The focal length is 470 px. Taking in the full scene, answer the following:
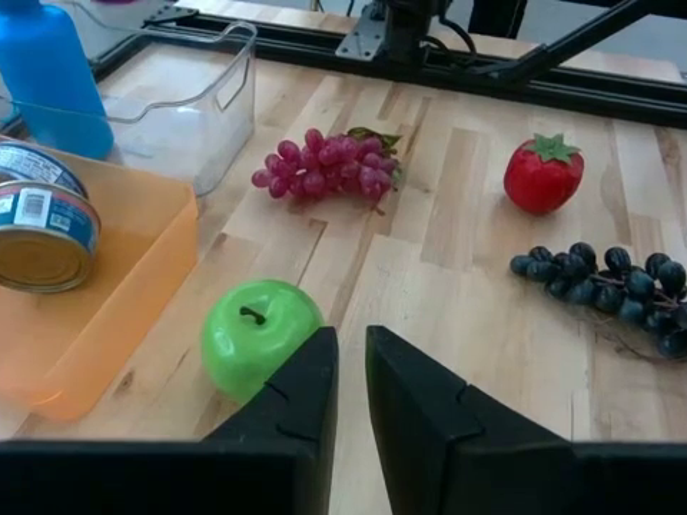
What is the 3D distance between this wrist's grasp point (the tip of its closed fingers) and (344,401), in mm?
216

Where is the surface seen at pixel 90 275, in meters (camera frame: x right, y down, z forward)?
(-0.209, 0.015, 0.368)

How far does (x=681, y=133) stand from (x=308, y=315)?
1.719ft

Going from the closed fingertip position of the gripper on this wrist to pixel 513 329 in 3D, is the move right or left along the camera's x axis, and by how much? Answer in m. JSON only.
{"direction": "right", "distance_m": 0.125}

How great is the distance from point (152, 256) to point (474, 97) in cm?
45.1

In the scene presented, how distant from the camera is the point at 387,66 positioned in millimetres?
600

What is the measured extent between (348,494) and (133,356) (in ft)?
0.577

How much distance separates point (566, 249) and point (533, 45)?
1.312ft

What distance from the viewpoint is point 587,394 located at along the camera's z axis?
327mm

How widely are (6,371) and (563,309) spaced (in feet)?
1.367

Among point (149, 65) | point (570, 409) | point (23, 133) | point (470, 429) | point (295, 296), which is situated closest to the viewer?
point (470, 429)

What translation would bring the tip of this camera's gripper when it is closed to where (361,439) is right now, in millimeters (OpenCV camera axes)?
(9, 96, 185)

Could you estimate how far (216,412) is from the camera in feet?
0.984

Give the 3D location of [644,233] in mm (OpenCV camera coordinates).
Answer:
(274, -21, 440)

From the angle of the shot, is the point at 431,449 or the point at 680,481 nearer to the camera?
the point at 680,481

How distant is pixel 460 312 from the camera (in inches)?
14.49

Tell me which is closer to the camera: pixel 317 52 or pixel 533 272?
pixel 533 272

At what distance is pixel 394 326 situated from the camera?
0.355 m

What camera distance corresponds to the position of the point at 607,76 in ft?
1.968

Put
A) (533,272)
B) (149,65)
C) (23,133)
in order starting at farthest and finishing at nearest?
(149,65) > (23,133) > (533,272)

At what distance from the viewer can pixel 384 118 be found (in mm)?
549

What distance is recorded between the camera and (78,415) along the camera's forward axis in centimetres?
28.6

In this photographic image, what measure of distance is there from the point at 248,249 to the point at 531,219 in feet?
0.865

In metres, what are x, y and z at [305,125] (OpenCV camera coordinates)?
(-0.044, -0.152, 0.531)

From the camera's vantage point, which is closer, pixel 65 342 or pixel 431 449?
pixel 431 449

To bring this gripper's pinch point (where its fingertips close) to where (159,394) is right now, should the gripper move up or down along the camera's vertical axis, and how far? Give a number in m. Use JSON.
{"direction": "down", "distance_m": 0.073}

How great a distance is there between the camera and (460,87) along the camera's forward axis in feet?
1.957
